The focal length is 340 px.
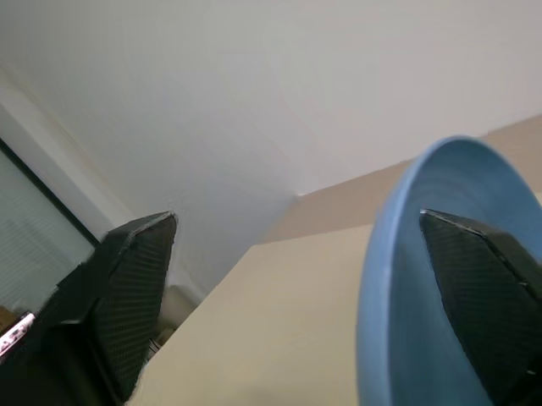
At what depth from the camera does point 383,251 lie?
9.5 cm

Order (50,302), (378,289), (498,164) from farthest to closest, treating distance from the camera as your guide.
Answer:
(498,164) > (378,289) > (50,302)

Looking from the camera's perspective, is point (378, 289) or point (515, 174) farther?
point (515, 174)

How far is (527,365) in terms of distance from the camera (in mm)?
63

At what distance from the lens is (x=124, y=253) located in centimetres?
6.9

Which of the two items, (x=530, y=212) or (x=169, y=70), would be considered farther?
(x=169, y=70)

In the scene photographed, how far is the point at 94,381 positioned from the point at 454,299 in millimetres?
86

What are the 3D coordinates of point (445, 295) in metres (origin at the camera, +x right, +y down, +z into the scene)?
(0.049, 0.025, 0.091)

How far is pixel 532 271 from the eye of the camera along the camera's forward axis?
0.06 meters

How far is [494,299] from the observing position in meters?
0.07

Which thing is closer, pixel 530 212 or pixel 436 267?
pixel 436 267

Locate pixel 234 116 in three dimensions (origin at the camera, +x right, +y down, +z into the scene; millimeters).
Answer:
(-80, -215, 829)

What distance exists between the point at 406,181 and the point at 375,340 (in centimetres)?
5.5

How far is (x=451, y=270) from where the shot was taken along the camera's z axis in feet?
0.29

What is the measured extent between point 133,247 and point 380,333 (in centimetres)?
6.6

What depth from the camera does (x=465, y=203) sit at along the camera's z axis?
0.15m

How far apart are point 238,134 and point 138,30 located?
35.0 centimetres

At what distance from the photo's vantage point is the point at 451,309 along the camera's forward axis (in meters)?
0.09

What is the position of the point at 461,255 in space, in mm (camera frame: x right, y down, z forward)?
(49, 13, 83)

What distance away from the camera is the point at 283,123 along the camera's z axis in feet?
2.54

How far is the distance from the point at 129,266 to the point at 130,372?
2.2 centimetres

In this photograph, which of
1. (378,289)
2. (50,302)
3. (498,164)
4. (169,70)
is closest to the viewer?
(50,302)
